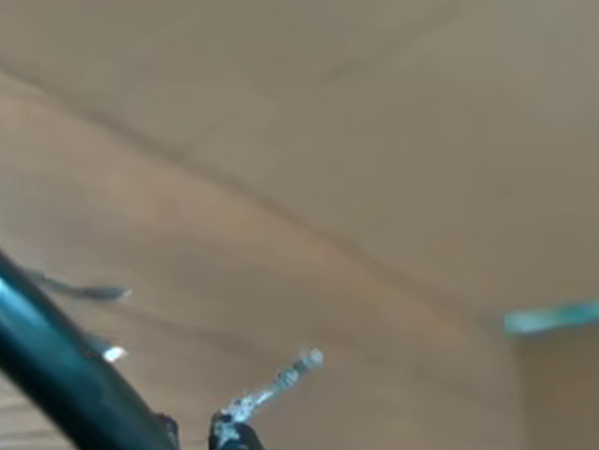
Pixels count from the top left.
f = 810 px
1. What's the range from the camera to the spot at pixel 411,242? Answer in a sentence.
Relative to the camera, the spot at pixel 411,242 sits at a depth of 971 millimeters.
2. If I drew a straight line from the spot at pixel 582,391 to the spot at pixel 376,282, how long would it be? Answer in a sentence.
The spot at pixel 582,391 and the spot at pixel 376,282 are 421 millimeters apart.
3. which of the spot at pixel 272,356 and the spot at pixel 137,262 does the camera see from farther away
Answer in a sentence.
Comparing the spot at pixel 272,356 with the spot at pixel 137,262, the object at greater depth is the spot at pixel 272,356.
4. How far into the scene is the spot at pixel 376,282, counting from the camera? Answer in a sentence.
Looking through the camera, the spot at pixel 376,282 is about 1010 millimeters away.
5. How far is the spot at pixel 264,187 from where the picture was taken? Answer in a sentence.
In camera coordinates, the spot at pixel 264,187 has a depth of 825 millimeters.
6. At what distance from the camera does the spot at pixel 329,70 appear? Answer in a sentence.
Along the camera's viewing axis, the spot at pixel 329,70 is 659 millimeters out.
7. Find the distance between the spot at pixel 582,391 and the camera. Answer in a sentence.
The spot at pixel 582,391 lies at roughly 1235 millimeters from the camera.
